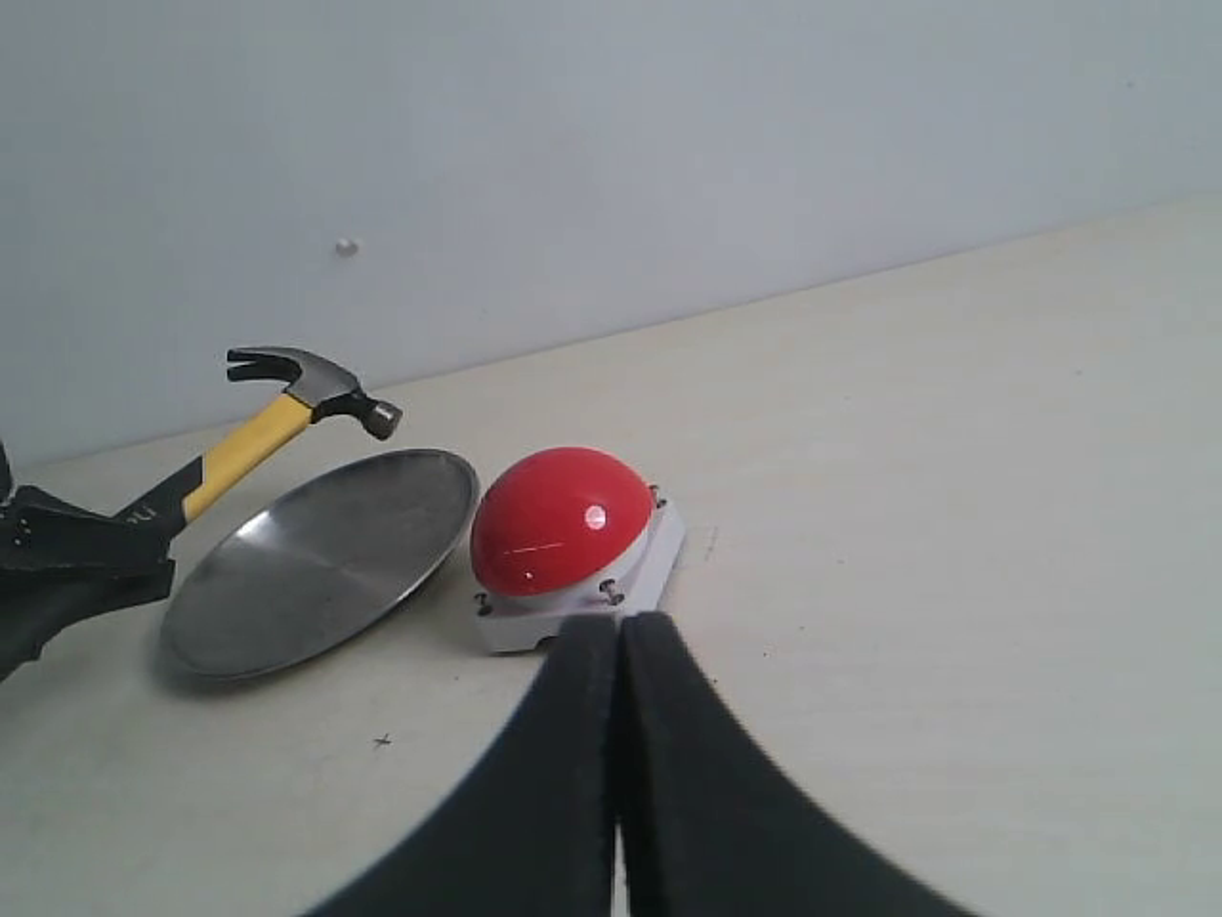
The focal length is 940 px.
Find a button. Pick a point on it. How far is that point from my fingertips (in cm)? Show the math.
Where the fingertips would meet: pixel (620, 688), depth ≈ 12.0 cm
Button: pixel (558, 518), depth ≈ 42.5 cm
Ahead = object depth − fingertip depth = 42.5 − 12.0 = 30.5 cm
Right of the fingertips ≈ -2.4 cm
Down from the fingertips ≈ 0.9 cm
Total distance = √(ahead² + right² + down²) = √(30.5² + (-2.4)² + 0.9²) = 30.6 cm
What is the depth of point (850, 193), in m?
0.642
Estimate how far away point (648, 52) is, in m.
0.617
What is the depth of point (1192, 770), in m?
0.290
